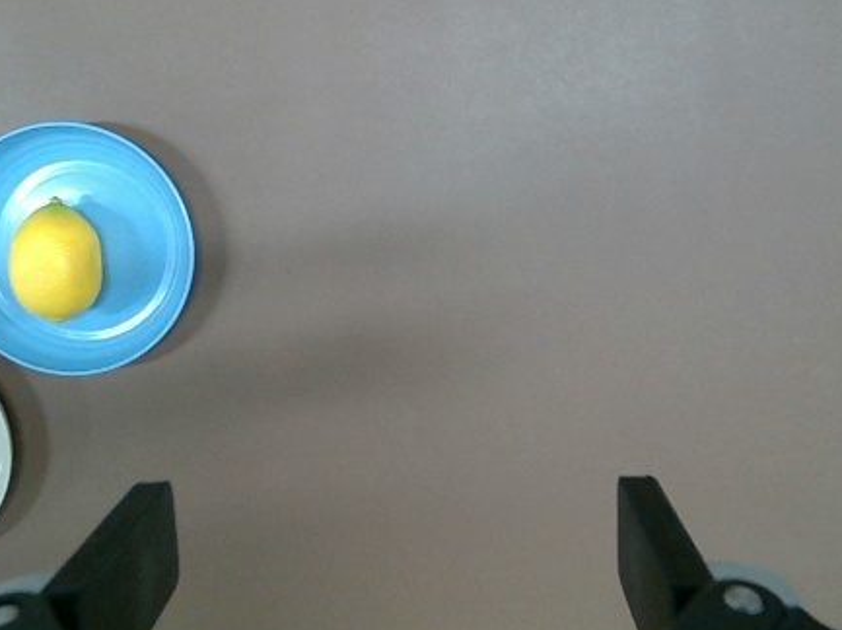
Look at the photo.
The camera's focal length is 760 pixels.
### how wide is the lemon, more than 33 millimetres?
yes

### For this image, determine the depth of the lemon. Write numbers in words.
five hundred forty millimetres

